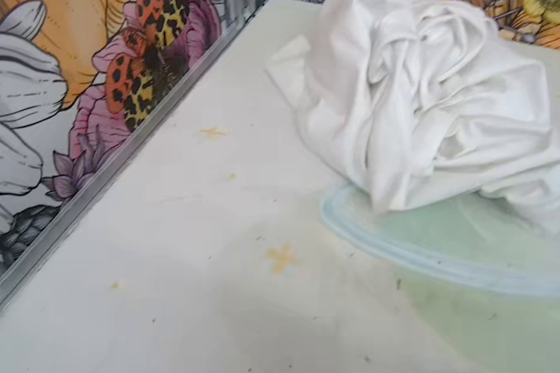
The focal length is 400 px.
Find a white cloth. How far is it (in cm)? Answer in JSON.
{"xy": [414, 97], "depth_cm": 27.1}
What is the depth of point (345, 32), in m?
0.289
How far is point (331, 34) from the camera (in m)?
0.305
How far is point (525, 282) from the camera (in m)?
0.266
